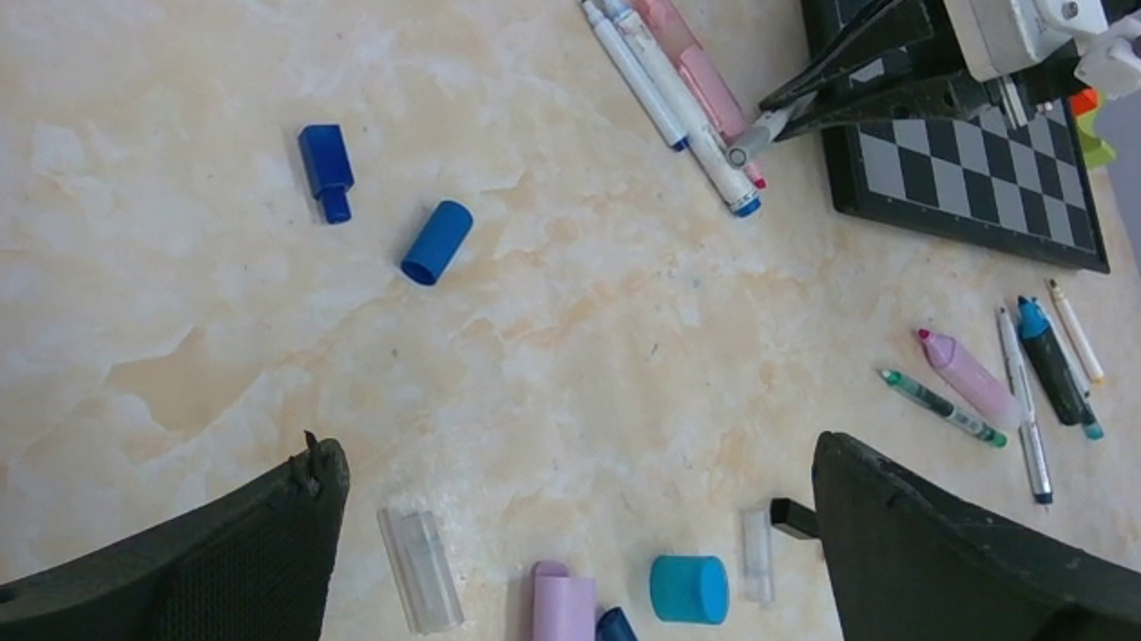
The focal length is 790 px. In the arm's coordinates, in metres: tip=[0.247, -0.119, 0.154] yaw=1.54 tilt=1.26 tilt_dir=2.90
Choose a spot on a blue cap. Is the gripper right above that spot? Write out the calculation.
Blue cap: pixel (687, 578)
Where the gripper would land: (355, 522)
Error right in the image ≈ 0.127 m
Error up in the image ≈ -0.015 m
Image right, in the arm's axes = (cos(yaw), sin(yaw)) = (cos(1.54), sin(1.54)) = (0.031, 1.000)
Image up, in the arm's axes = (-sin(yaw), cos(yaw)) = (-1.000, 0.031)
Move = error right * image right + error up * image up = 0.127 * (0.031, 1.000) + (-0.015) * (-1.000, 0.031) = (0.019, 0.127) m
New position = tip + move = (0.247, -0.119) + (0.019, 0.127) = (0.266, 0.008) m
Length of the move = sqrt(0.019^2 + 0.127^2) = 0.128 m
Lined up (within 0.02 m)? 0.128 >= 0.02, so no
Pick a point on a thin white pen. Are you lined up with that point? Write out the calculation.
Thin white pen: pixel (613, 42)
Where the gripper would land: (355, 522)
Error right in the image ≈ 0.095 m
Error up in the image ≈ 0.228 m
Image right, in the arm's axes = (cos(yaw), sin(yaw)) = (cos(1.54), sin(1.54)) = (0.031, 1.000)
Image up, in the arm's axes = (-sin(yaw), cos(yaw)) = (-1.000, 0.031)
Move = error right * image right + error up * image up = 0.095 * (0.031, 1.000) + 0.228 * (-1.000, 0.031) = (-0.225, 0.102) m
New position = tip + move = (0.247, -0.119) + (-0.225, 0.102) = (0.022, -0.017) m
Length of the move = sqrt((-0.225)^2 + 0.102^2) = 0.247 m
Lined up (within 0.02 m)? 0.247 >= 0.02, so no
